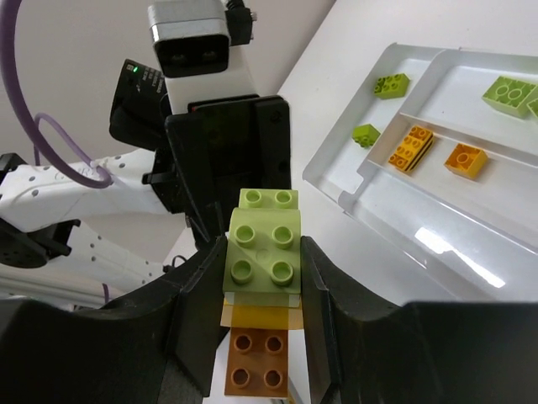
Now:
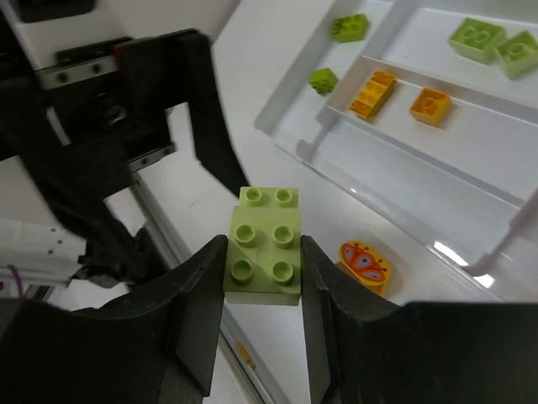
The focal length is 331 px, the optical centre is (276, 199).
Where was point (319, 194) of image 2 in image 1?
[360, 242]
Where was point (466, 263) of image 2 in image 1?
hidden
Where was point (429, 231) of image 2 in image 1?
[464, 284]
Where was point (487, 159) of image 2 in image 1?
[524, 213]
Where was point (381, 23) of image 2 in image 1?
[419, 81]
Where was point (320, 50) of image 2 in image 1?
[363, 107]
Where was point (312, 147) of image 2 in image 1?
[354, 198]
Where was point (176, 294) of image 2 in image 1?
on the gripper
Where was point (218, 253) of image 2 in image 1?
on the gripper
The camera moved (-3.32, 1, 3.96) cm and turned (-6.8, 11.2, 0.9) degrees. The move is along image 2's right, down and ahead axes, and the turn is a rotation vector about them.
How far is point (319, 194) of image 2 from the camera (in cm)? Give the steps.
Match in image 1: (360, 242)
Lens distortion: small
Corrected for the turn = (360, 242) rotated by (6.8, -11.2, -0.9) degrees = (293, 201)
Shift in x = 293 − 319 = -26 px
Pixels from centre = 293 − 276 = 17 px
Depth = (focal length × move right − pixels from centre × move ahead) ÷ shift = (331 × (-3.32) − 17 × 3.96) ÷ (-26) = (-1098.92 − 67.32) ÷ (-26) = -1166.24 ÷ (-26) = 44.9 cm
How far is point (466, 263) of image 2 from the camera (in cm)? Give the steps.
Match in image 1: hidden, so can't triangulate
Depth by eye ≈ 32.3 cm
